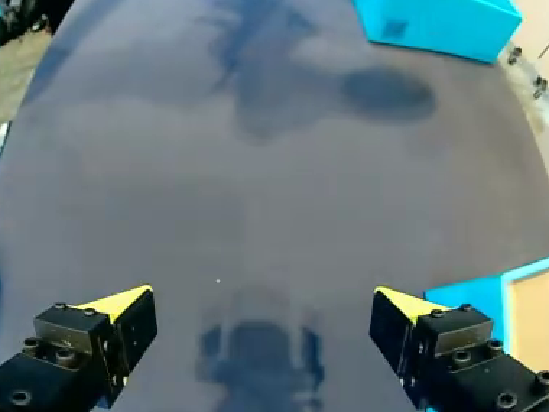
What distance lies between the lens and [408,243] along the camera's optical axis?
1.147 ft

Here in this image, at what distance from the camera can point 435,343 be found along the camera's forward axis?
0.069m

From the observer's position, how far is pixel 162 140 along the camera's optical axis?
379mm

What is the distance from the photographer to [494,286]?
0.328 m

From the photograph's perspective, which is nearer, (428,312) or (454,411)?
(454,411)

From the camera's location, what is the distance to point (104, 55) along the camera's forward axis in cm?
42.9

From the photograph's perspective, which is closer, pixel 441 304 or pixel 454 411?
pixel 454 411

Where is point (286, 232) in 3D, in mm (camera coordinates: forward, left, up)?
(349, -14, -30)

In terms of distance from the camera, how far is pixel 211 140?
38.2 centimetres

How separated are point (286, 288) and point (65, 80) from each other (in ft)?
1.633

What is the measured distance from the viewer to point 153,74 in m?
0.415

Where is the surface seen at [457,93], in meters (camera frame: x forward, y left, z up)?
(0.433, -0.320, 0.188)

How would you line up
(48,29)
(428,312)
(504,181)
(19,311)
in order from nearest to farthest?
1. (428,312)
2. (19,311)
3. (504,181)
4. (48,29)

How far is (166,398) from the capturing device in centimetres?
28.1

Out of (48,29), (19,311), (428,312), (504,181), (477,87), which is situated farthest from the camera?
(48,29)

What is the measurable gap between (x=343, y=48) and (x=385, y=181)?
0.241 meters

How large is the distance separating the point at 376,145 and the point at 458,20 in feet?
0.967

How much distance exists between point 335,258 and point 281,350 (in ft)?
0.399

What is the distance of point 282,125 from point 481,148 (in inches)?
12.77

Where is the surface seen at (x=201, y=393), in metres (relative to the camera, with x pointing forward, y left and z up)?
(0.287, 0.079, -0.212)

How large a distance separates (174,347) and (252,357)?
0.087 meters

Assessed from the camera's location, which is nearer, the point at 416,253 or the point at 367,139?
the point at 416,253

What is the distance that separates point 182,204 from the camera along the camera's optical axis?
1.161ft
